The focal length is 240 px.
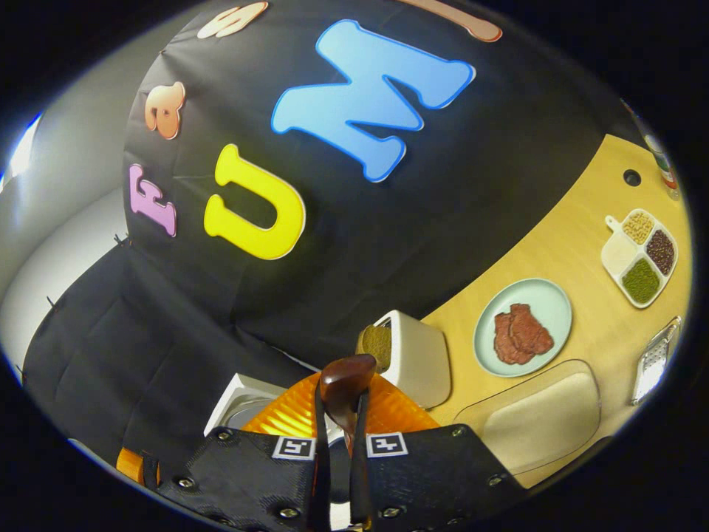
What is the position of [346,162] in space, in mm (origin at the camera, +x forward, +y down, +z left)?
(425, -230, 14)

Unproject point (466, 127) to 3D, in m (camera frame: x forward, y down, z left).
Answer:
(0.325, -0.285, -0.209)

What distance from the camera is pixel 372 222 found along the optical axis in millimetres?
500

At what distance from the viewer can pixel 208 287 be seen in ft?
2.414

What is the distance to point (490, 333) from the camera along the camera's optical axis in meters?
0.413

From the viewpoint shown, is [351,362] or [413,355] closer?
[351,362]

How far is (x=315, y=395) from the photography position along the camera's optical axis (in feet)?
0.332

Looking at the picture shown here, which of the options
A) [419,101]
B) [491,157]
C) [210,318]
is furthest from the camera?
[210,318]

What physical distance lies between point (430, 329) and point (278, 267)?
1.422 ft

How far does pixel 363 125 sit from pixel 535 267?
1.547ft

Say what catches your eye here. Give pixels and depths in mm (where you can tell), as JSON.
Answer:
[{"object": "clear rice container", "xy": [538, 423]}, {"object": "wooden table", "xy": [572, 243]}, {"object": "metal basket", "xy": [654, 357]}, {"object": "bottle", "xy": [666, 174]}, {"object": "cooker lid", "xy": [235, 403], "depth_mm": 289}, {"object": "white toaster", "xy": [417, 357], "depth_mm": 419}]

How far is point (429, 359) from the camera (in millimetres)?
433

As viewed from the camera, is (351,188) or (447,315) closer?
(351,188)

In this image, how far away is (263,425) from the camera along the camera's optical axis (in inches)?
2.86

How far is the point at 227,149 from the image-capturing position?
0.437 m

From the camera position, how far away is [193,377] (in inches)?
33.04

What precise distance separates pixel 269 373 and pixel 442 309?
0.699 metres

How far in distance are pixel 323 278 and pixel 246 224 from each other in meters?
0.262
